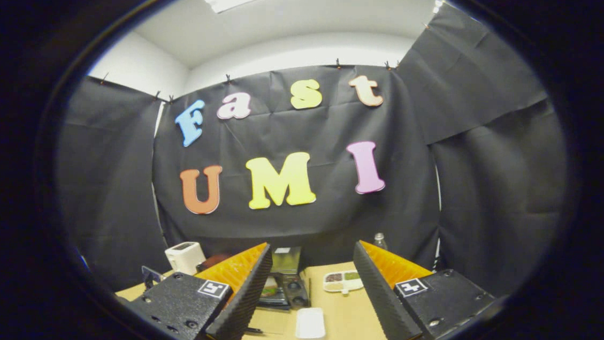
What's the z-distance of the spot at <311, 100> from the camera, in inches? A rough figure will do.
38 in
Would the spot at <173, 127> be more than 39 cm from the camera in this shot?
yes
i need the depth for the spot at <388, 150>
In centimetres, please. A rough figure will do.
86 cm
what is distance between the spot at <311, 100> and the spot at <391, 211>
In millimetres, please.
863 mm
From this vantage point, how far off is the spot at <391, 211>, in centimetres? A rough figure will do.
82 cm
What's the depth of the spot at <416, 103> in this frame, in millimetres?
829 mm
